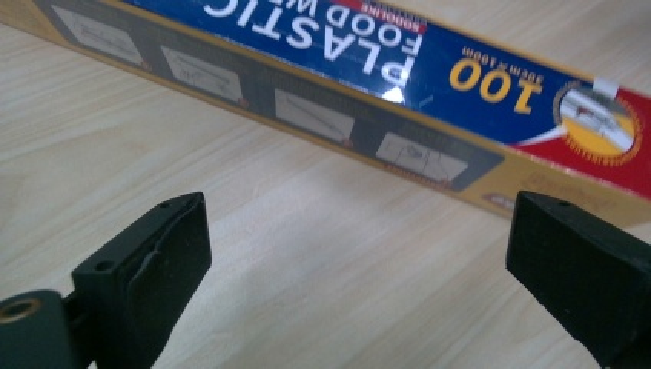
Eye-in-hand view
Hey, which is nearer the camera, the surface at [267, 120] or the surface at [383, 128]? the surface at [383, 128]
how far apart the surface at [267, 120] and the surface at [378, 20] 2.8 inches
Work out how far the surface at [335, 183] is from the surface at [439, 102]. 2.5 inches
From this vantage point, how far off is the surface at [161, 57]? 6.0 inches
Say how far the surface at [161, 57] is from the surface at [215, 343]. 5.0 inches
